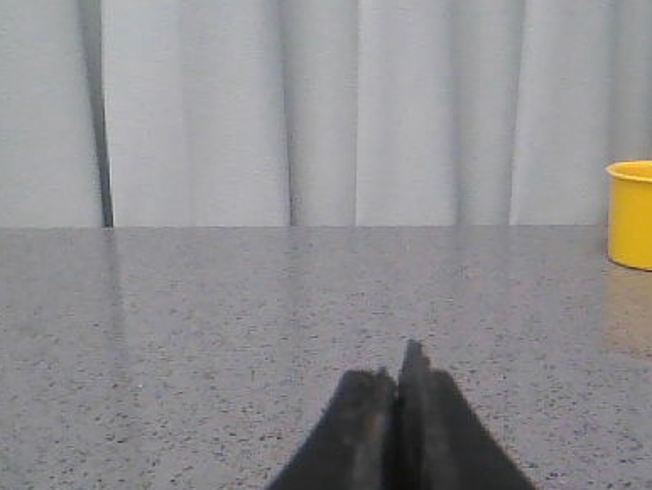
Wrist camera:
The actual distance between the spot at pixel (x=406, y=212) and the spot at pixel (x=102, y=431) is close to 40 cm.
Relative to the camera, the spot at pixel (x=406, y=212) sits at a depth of 72 cm.
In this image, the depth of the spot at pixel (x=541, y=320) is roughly 49 cm.
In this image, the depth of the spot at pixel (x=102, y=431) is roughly 38 cm.
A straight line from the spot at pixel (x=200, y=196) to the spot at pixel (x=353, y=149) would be 14 cm long.
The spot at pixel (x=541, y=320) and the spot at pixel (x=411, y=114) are 27 cm apart.
